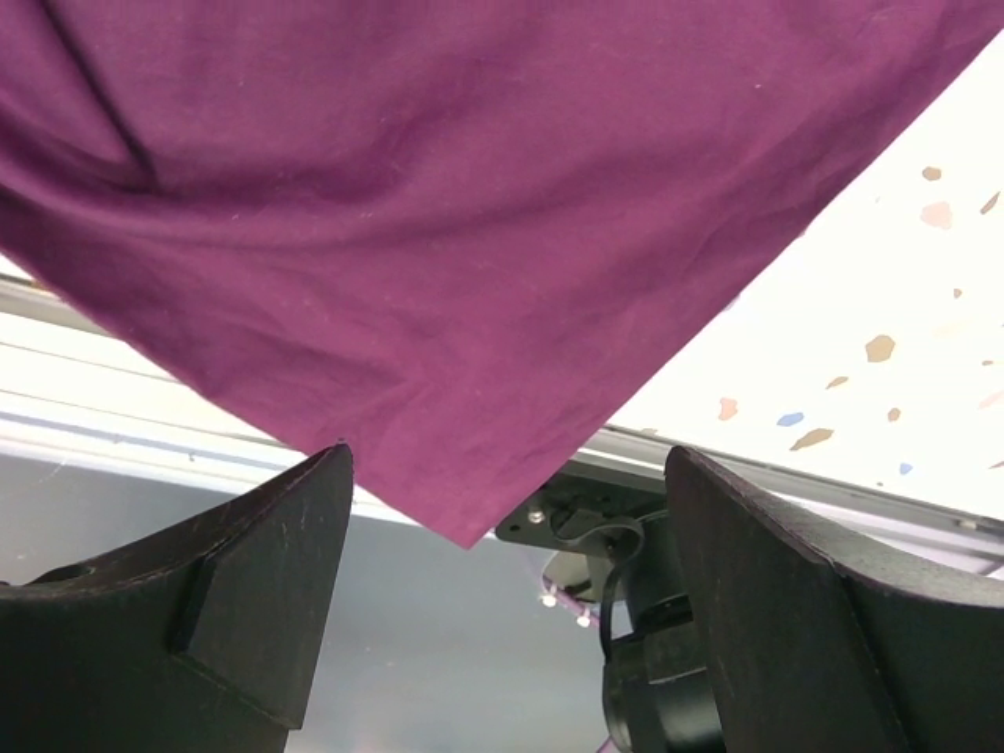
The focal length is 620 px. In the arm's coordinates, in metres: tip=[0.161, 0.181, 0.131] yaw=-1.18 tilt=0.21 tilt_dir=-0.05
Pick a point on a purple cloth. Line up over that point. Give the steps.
Purple cloth: pixel (416, 234)
Going straight down, the gripper lands at: (483, 238)
Error right in the image ≈ -0.026 m
Error up in the image ≈ 0.003 m
Image right, in the arm's axes = (cos(yaw), sin(yaw)) = (cos(-1.18), sin(-1.18)) = (0.381, -0.925)
Image up, in the arm's axes = (-sin(yaw), cos(yaw)) = (0.925, 0.381)
Move = error right * image right + error up * image up = -0.026 * (0.381, -0.925) + 0.003 * (0.925, 0.381) = (-0.007, 0.025) m
Goal = tip + move = (0.161, 0.181) + (-0.007, 0.025) = (0.154, 0.206) m
Length of the move = sqrt((-0.007)^2 + 0.025^2) = 0.026 m
Already lined up (within 0.02 m)? 0.026 >= 0.02, so no
